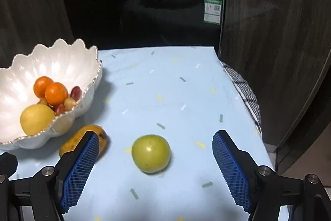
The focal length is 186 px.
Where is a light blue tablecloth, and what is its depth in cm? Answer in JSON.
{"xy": [168, 207], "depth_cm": 18.2}
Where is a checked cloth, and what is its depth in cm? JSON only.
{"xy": [243, 92], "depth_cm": 31.1}
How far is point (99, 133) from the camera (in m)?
0.240
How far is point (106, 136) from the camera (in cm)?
24.9
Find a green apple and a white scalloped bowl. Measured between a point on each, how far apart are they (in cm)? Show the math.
Green apple: pixel (151, 153), depth ≈ 20.1 cm
White scalloped bowl: pixel (5, 92), depth ≈ 31.7 cm
Offset in the image plane ≈ 33.8 cm
Depth offset = 31.7 − 20.1 = 11.6 cm
Straight-line distance = √(offset in the image plane² + depth offset²) = √(33.8² + 11.6²) = 35.7 cm
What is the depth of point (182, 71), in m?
0.371
